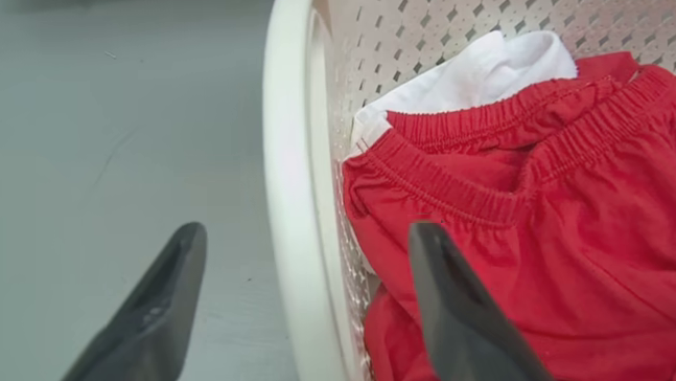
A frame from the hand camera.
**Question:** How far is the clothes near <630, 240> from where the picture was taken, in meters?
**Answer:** roughly 0.212 m

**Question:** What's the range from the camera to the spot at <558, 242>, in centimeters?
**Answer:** roughly 21.4 cm

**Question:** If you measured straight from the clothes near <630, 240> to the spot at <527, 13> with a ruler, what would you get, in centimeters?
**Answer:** roughly 11.1 cm

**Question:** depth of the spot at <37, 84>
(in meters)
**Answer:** roughly 0.309 m

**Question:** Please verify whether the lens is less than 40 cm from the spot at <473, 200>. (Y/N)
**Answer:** Y

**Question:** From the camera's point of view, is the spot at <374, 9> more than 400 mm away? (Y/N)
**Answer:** N

